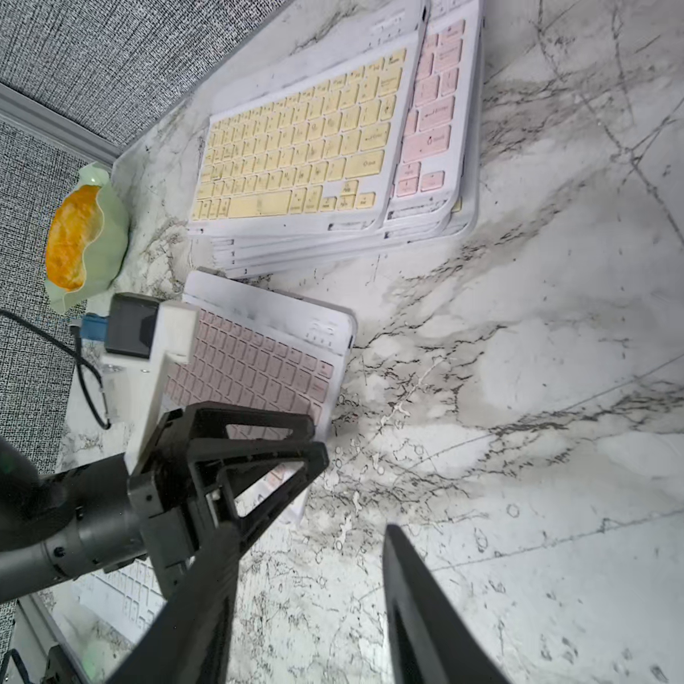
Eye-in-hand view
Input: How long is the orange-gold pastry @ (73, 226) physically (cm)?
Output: 14.4 centimeters
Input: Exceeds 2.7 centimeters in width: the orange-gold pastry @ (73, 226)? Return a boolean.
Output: True
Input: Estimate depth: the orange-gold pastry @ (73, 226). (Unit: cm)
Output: 54.3 centimeters
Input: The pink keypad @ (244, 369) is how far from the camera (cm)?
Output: 35.3 centimeters
